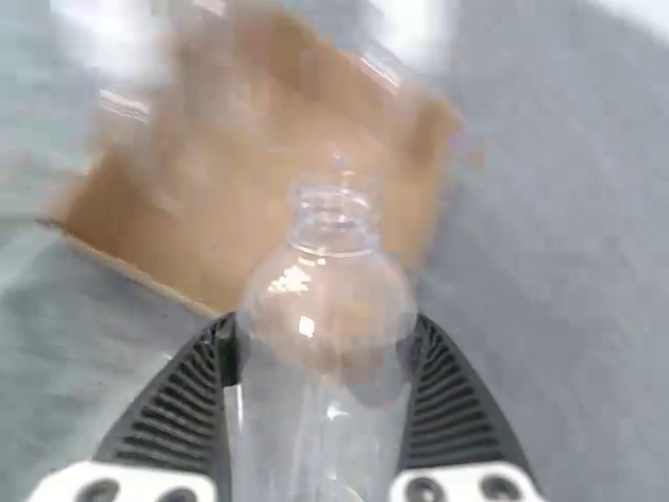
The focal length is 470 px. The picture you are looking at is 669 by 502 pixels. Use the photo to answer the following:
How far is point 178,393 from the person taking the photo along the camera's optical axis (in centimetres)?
9.6

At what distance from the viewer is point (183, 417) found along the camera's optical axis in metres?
0.09

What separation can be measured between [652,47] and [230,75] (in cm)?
37.3

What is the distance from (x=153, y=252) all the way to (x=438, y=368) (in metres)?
0.21

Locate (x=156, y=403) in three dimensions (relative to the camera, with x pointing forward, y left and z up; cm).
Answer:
(9.3, 3.7, -3.0)

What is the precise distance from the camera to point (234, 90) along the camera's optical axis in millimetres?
316

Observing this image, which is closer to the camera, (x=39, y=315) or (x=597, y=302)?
(x=39, y=315)

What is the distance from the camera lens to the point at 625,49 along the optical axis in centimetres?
41.7

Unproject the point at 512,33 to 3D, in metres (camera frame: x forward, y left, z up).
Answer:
(0.409, -0.145, 0.188)

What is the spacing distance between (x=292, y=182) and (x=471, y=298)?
138 millimetres

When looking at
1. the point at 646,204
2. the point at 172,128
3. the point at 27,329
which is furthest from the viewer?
the point at 646,204

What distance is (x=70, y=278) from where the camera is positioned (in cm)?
25.1

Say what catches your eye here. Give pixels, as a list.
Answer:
- clear uncapped bottle (327, 303)

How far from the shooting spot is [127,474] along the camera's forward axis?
0.07 m

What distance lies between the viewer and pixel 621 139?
1.251ft

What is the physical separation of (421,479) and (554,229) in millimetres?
287

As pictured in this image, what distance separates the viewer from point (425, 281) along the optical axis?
288 millimetres

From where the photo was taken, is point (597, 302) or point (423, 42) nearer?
point (597, 302)
